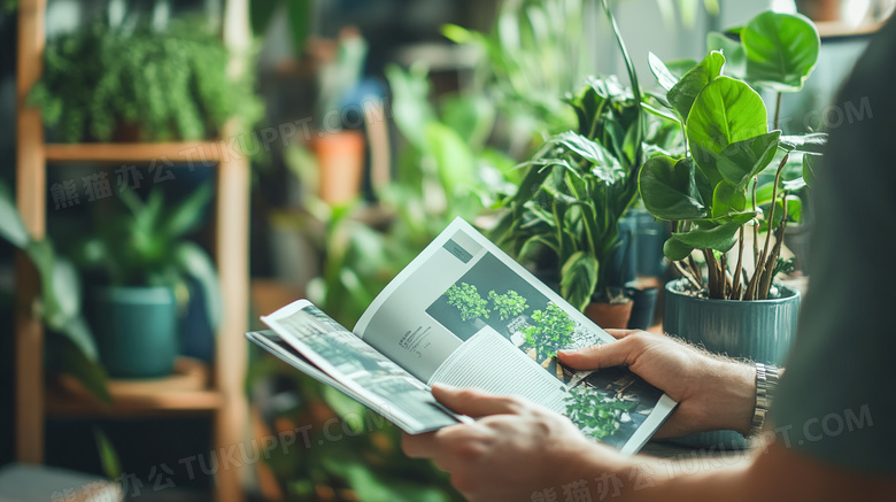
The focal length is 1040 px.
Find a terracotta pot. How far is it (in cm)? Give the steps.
Position in the image: (340, 164)
Edges: (337, 203), (341, 131)
Apparent size = sqrt((341 - 337)**2 + (203 - 131)**2) = 72 px
Real size ~ 14.4 cm
Depth = focal length * real size / apparent size = 1040 * 14.4 / 72 = 208.0 cm
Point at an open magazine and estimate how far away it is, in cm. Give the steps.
Position in the image: (466, 346)
Edges: (263, 318), (673, 401)
Apparent size = sqrt((673 - 263)**2 + (401 - 318)**2) = 418 px
Real size ~ 36.5 cm
Depth = focal length * real size / apparent size = 1040 * 36.5 / 418 = 90.8 cm
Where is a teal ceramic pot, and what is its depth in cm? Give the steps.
Position in the image: (732, 336)
Edges: (695, 446), (743, 301)
Apparent size = sqrt((743 - 695)**2 + (446 - 301)**2) = 153 px
Real size ~ 13.7 cm
Depth = focal length * real size / apparent size = 1040 * 13.7 / 153 = 93.1 cm
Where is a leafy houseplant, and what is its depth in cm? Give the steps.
Position in the image: (735, 191)
Edges: (715, 442), (752, 18)
Apparent size = sqrt((752 - 715)**2 + (442 - 18)**2) = 426 px
Real size ~ 37.9 cm
Depth = focal length * real size / apparent size = 1040 * 37.9 / 426 = 92.5 cm
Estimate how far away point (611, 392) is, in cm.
89.7
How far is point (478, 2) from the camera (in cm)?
219.8
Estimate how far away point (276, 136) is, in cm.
218.0
